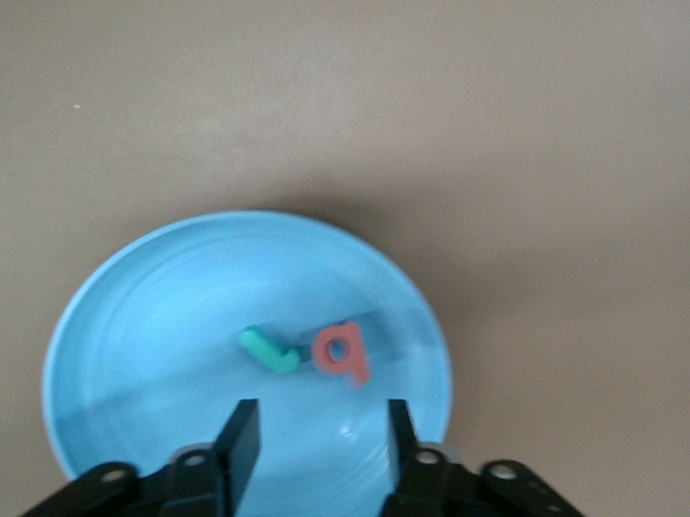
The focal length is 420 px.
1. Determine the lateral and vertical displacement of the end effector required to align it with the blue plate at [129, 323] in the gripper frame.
0.100 m left; 0.028 m up
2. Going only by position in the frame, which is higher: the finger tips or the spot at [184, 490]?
the finger tips
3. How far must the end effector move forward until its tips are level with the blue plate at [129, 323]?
approx. 0.048 m
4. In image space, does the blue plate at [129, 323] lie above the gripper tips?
yes
